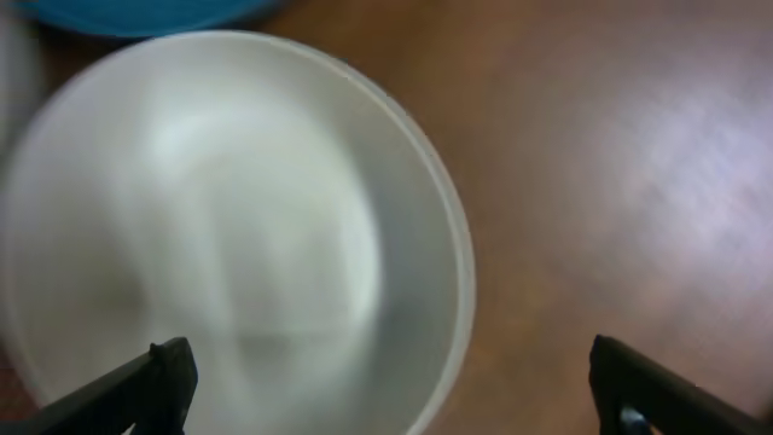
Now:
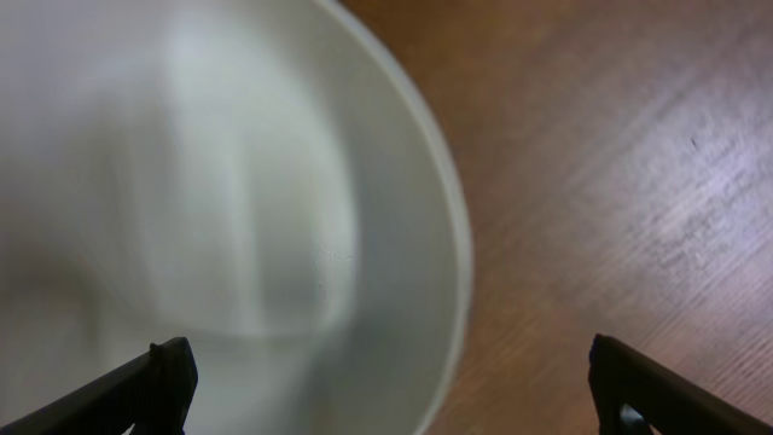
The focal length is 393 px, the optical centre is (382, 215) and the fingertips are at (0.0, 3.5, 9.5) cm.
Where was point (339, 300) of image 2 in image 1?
[368, 294]
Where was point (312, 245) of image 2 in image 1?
[338, 250]
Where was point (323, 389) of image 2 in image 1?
[363, 372]
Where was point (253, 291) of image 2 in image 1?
[291, 294]
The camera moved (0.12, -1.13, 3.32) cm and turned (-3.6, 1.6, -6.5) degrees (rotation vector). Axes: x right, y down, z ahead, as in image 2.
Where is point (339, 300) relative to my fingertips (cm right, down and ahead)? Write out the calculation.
Same point in image 1: (368, 294)
Lens distortion: small
Corrected for the turn = (368, 294) rotated by (3.6, -1.6, 6.5) degrees = (350, 266)
Shift in y = 266 - 300 = -34 px
Pixels from centre = 266 - 215 = 51 px
Depth = (focal length × move down - pixels from centre × move ahead) / shift = (393 × (-1.13) - 51 × 3.32) / (-34) = (-444.09 - 169.32) / (-34) = -613.41 / (-34) = 18.0 cm
Right of the camera = (x - centre x) × depth / focal length = (339 - 382) × 18.0 / 393 = -2.0 cm
Down from the camera = (y - centre y) × depth / focal length = (300 - 215) × 18.0 / 393 = 3.9 cm
From the fingertips = (right, down, depth) - fingertips = (-2.0, 3.9, 18.0) - (0.0, 3.5, 9.5) = (-2.0, 0.4, 8.5) cm
Would the fingertips close on that exact spot? no
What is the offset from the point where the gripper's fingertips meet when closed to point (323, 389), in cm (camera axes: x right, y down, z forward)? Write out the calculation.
Same point in image 1: (363, 372)
Lens distortion: small
Corrected for the turn = (363, 372) rotated by (3.6, -1.6, 6.5) degrees = (337, 341)
Shift in y = 341 - 389 = -48 px
Pixels from centre = 341 - 215 = 126 px
Depth = (focal length × move down - pixels from centre × move ahead) / shift = (393 × (-1.13) - 126 × 3.32) / (-48) = (-444.09 - 418.32) / (-48) = -862.41 / (-48) = 18.0 cm
Right of the camera = (x - centre x) × depth / focal length = (323 - 382) × 18.0 / 393 = -2.7 cm
Down from the camera = (y - centre y) × depth / focal length = (389 - 215) × 18.0 / 393 = 8.0 cm
From the fingertips = (right, down, depth) - fingertips = (-2.7, 8.0, 18.0) - (0.0, 3.5, 9.5) = (-2.7, 4.5, 8.5) cm
Would the fingertips close on that exact spot? no
